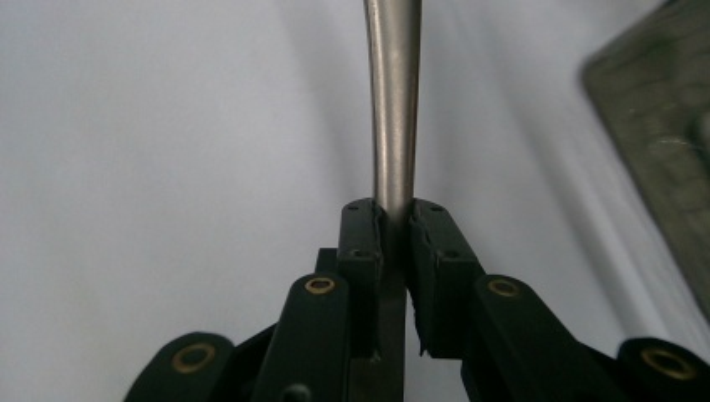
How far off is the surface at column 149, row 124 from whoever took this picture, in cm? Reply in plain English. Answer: Relative to the camera, the surface at column 149, row 124 sits at a depth of 14.1 centimeters.
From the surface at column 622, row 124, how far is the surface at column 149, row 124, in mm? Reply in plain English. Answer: The distance separating the surface at column 622, row 124 and the surface at column 149, row 124 is roughly 175 millimeters.
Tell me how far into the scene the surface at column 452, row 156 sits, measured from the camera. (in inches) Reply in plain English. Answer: The range from the camera to the surface at column 452, row 156 is 5.6 inches.
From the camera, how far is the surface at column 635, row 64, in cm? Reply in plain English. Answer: The estimated depth of the surface at column 635, row 64 from the camera is 11.4 centimeters.
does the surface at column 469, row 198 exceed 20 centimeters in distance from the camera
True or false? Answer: false
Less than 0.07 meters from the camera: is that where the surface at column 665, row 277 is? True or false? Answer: false
